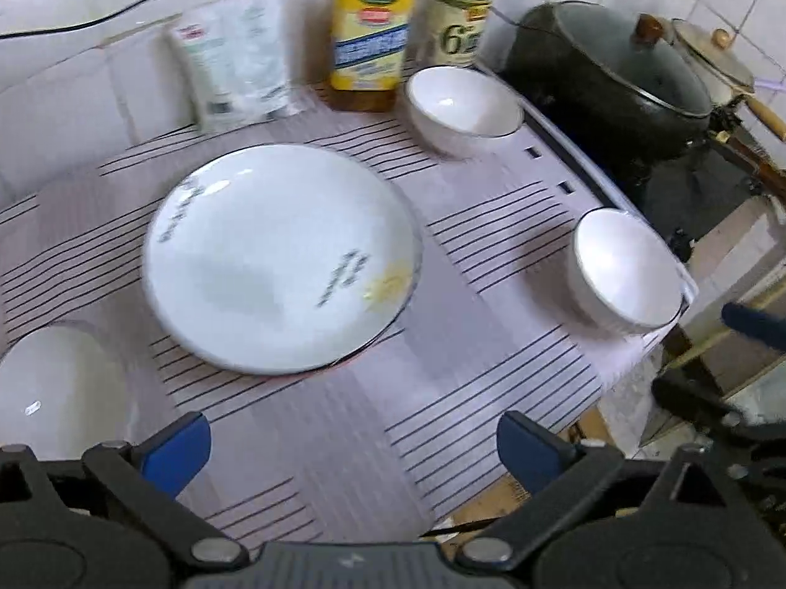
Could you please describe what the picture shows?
The picture shows a robotic gripper with blue pads above a table with a striped covering, on which dishes and food containers stand beside a cooking area.
Tell me how wide the plate @ (280, 254) is.
About 20.3 centimeters across.
Of the bottles @ (375, 31) and the white bowl @ (57, 391), which sits deeper in the scene?
I think the bottles.
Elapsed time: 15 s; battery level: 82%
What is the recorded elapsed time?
15 seconds
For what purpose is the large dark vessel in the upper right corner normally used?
It is normally used for cooking food on a stove.
depth from camera for the plate @ (280, 254)
It's roughly 37.3 centimeters from the lens.
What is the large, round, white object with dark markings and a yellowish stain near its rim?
It is a plate.
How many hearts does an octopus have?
Three hearts
